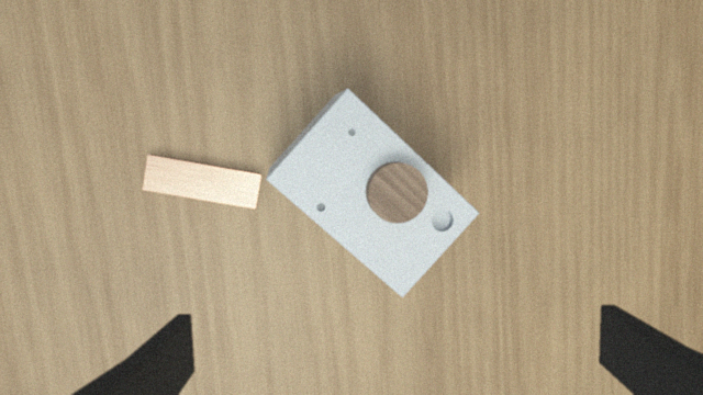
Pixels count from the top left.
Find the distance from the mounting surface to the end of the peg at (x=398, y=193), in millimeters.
Approx. 11 millimeters
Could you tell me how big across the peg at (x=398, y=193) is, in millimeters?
Approx. 34 millimeters
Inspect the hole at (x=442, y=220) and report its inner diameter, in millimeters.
Approx. 13 millimeters
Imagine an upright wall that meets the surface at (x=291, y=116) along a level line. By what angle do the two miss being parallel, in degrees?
Approx. 90°
